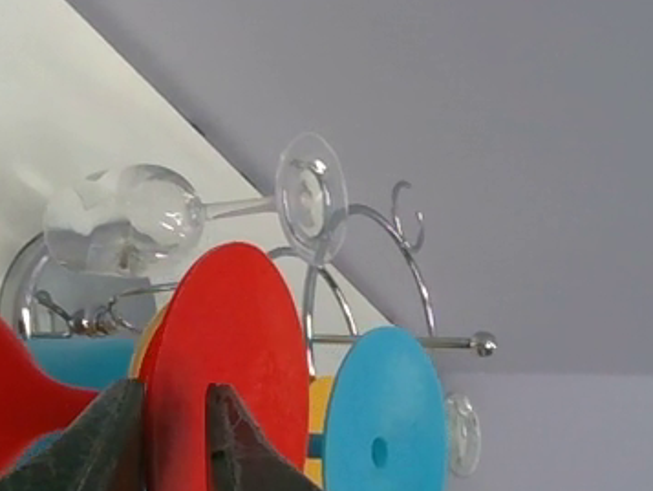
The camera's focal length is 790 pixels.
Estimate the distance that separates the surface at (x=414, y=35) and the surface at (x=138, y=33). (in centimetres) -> 21.8 centimetres
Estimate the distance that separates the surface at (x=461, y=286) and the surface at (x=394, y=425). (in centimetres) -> 71.3 centimetres
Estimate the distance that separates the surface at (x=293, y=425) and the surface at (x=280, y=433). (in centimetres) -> 0.8 centimetres
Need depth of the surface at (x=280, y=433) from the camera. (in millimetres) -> 182 millimetres
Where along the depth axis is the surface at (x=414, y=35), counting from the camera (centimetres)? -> 59.0 centimetres
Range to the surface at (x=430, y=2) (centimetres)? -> 55.9 centimetres
